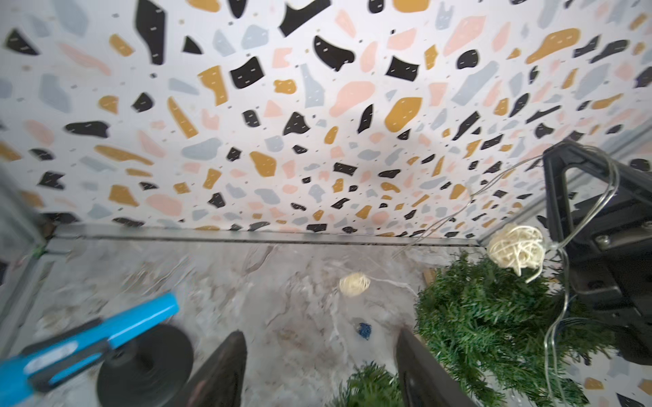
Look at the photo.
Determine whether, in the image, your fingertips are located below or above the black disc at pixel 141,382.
above
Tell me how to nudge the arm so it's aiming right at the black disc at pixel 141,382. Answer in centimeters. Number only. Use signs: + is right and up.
(-25.2, -25.4)
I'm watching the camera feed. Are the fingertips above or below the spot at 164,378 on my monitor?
above
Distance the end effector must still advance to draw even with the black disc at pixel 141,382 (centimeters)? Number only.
12.1
